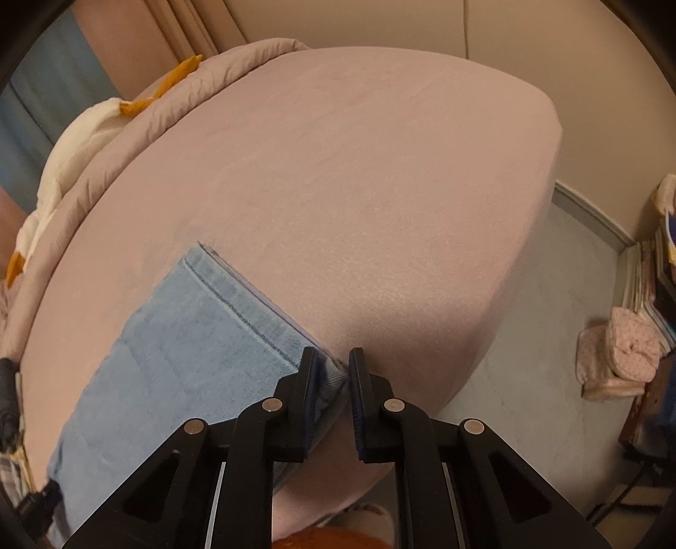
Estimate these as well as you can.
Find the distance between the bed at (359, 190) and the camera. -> I'd estimate 16 centimeters.
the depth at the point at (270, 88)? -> Estimated at 32 centimeters.
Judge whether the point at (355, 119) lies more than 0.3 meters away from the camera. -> No.
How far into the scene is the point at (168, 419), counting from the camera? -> Approximately 13 centimeters.
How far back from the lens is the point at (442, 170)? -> The point at (442, 170) sits about 16 centimeters away.
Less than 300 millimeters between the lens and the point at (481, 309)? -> Yes.
